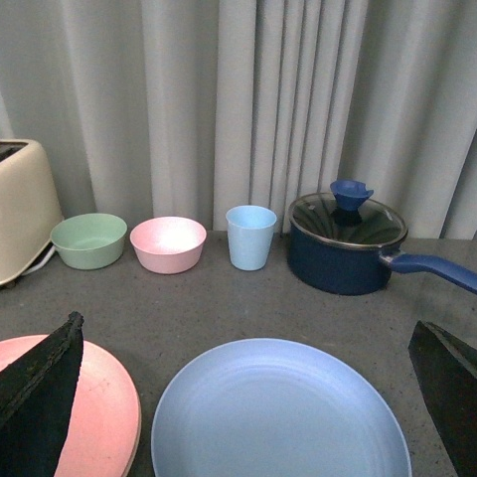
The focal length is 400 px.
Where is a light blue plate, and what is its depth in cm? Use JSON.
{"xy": [262, 406], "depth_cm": 40.1}
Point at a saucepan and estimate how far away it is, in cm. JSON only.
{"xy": [346, 236], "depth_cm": 53.9}
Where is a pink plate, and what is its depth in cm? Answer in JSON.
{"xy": [101, 444], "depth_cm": 35.6}
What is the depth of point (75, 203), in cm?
74.7
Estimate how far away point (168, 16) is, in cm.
53.9
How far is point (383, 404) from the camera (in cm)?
37.7
